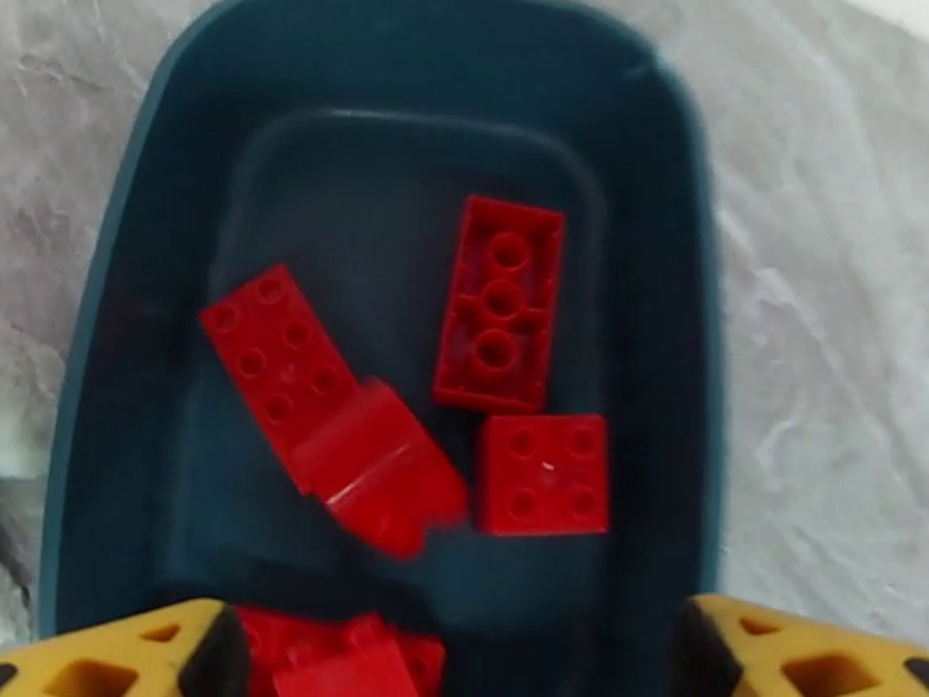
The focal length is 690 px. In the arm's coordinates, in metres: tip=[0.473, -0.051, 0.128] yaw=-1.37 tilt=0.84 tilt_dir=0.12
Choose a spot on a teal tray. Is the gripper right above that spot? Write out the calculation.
Teal tray: at (682, 274)
Where the gripper would land: (429, 586)
Error right in the picture ≈ 0.066 m
Error up in the picture ≈ 0.085 m
Picture right, in the arm's axes = (cos(yaw), sin(yaw)) = (cos(-1.37), sin(-1.37)) = (0.199, -0.980)
Picture up, in the arm's axes = (-sin(yaw), cos(yaw)) = (0.980, 0.199)
Move = error right × picture right + error up × picture up = 0.066 × (0.199, -0.980) + 0.085 × (0.980, 0.199) = (0.096, -0.048) m
Goal = tip + move = (0.473, -0.051) + (0.096, -0.048) = (0.569, -0.099) m
Length of the move = √(0.096² + (-0.048)²) = 0.107 m
Lined up (within 0.02 m)? 0.107 ≥ 0.02, so no
